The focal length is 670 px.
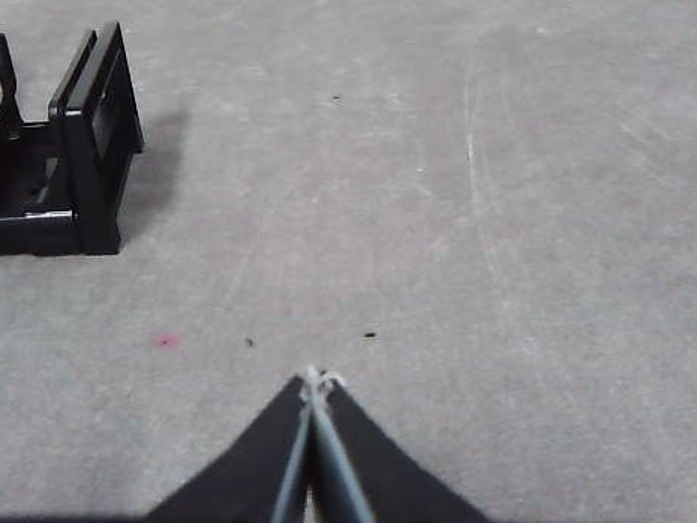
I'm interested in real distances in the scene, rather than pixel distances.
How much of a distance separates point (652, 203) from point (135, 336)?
27.9cm

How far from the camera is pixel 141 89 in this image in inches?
19.21

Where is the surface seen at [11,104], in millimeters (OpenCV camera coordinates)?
(-197, -92, 389)

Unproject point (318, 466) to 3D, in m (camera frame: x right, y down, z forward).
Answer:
(-0.005, 0.034, 0.112)

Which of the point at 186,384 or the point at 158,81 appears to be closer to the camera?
the point at 186,384

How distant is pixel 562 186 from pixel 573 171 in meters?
0.019

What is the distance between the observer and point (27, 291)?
1.021ft

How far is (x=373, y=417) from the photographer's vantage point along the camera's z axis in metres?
0.257

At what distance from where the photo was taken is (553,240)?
0.349m

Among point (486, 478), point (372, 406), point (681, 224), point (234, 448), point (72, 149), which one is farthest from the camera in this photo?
point (681, 224)

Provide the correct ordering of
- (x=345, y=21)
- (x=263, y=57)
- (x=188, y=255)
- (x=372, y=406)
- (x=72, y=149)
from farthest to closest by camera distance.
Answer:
1. (x=345, y=21)
2. (x=263, y=57)
3. (x=188, y=255)
4. (x=72, y=149)
5. (x=372, y=406)

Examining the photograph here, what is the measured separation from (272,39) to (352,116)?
0.519 feet

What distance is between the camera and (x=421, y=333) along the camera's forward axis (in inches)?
11.56

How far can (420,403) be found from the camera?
0.263 meters

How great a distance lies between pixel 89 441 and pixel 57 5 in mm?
528

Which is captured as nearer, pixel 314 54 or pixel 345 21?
pixel 314 54

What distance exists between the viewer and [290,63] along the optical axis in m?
0.529

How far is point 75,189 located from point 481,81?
1.026 feet

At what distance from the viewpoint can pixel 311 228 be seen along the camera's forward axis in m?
0.355

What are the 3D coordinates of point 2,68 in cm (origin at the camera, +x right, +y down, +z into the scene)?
(-19.4, -10.8, 37.2)

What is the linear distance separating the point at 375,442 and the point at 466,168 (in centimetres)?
32.2

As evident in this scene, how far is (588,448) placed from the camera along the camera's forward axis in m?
0.249

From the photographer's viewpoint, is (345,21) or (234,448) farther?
(345,21)
